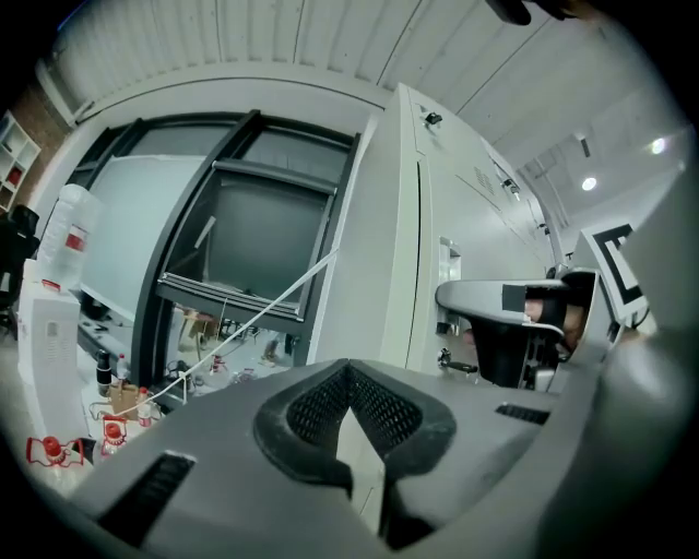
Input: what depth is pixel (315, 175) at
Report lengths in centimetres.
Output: 112.9 cm
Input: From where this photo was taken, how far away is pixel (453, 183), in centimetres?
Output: 23.6 cm
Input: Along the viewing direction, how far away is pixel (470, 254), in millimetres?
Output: 209 mm
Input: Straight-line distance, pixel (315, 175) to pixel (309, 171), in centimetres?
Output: 5.3 cm
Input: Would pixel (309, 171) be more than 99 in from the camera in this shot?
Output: nope
